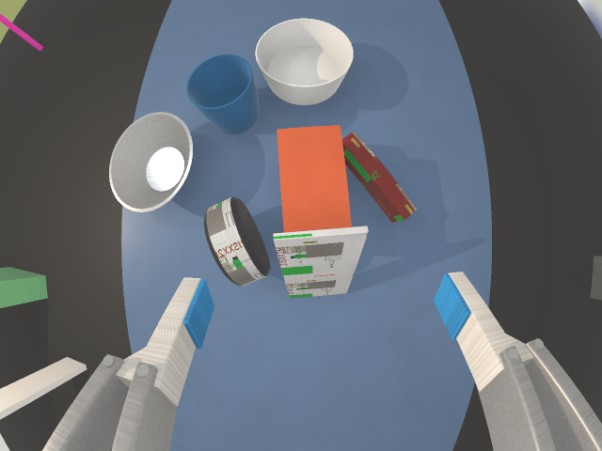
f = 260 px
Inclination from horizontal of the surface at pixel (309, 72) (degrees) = 0
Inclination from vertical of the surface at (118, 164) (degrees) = 30
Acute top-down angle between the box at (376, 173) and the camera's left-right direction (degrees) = 51
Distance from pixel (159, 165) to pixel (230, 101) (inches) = 4.9
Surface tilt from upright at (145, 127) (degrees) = 31
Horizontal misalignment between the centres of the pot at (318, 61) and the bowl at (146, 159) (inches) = 8.6
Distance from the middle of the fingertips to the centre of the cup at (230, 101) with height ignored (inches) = 8.1
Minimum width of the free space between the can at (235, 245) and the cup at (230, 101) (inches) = 3.3
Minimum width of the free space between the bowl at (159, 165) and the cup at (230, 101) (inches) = 0.8
